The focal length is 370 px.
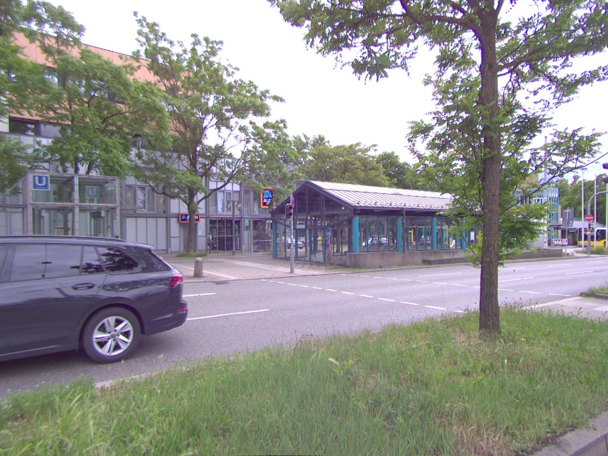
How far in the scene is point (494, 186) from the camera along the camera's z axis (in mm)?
4416

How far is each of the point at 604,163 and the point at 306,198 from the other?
56.8ft

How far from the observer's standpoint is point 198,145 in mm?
23518

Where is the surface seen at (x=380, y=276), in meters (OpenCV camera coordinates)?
(2.86, 1.73, 14.17)

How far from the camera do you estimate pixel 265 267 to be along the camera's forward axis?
56.7 feet

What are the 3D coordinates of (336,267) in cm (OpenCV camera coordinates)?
(150, 178, 1744)

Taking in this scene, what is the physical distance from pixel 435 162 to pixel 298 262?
1473 centimetres

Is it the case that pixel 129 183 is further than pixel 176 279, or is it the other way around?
pixel 129 183

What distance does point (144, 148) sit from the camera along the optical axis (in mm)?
27874

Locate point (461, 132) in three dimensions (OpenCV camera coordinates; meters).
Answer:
(1.73, -1.00, 4.22)

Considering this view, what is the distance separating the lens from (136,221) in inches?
1081

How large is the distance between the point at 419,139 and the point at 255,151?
65.1ft

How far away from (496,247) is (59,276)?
5133mm

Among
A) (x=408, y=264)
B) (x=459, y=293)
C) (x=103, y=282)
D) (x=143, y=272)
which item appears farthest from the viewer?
(x=408, y=264)

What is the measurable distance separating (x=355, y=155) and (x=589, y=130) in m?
27.4

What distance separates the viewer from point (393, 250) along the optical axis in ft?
67.5

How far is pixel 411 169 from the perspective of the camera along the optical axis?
4852mm

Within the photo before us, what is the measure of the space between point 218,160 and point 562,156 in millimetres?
25768

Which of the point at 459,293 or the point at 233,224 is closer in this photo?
the point at 459,293

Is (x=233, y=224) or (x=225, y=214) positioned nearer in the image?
(x=233, y=224)

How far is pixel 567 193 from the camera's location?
80484 millimetres

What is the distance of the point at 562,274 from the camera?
14323 mm

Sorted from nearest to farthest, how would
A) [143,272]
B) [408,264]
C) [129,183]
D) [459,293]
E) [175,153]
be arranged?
[143,272]
[459,293]
[408,264]
[175,153]
[129,183]
